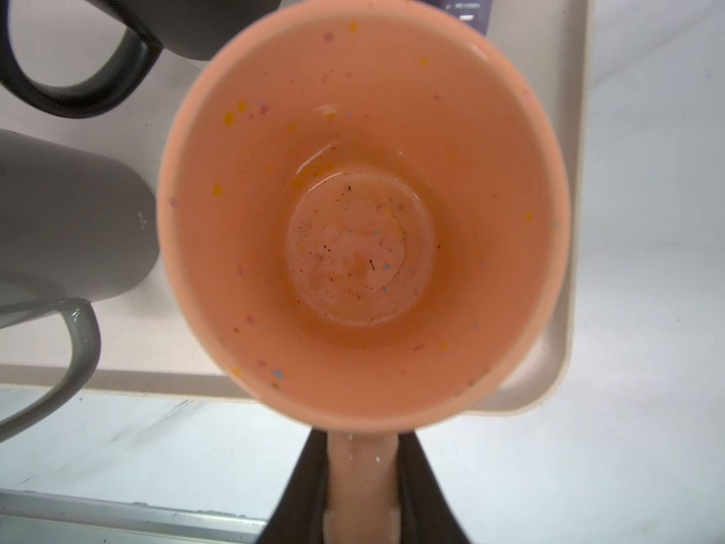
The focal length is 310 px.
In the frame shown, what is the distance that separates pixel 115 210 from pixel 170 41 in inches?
3.09

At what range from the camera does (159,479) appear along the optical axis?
200 millimetres

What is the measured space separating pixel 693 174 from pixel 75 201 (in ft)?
0.94

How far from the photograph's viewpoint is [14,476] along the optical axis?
21.0 cm

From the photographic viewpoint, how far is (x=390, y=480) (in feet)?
0.22

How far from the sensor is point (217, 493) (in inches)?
7.79

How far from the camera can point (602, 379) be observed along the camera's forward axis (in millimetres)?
167

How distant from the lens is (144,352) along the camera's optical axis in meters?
0.19

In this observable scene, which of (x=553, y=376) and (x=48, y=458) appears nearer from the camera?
(x=553, y=376)

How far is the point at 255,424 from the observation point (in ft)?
0.62

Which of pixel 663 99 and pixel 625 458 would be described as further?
pixel 625 458

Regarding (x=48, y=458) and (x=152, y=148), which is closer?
(x=152, y=148)

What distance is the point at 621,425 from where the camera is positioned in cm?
17.0

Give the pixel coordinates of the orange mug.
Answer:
(360, 212)

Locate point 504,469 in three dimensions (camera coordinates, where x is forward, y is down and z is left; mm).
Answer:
(179, 105, -80)

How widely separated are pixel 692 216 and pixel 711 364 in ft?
0.24

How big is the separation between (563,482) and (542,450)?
0.02m

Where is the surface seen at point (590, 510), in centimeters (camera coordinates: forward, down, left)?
(17.8, 12.5, -12.7)
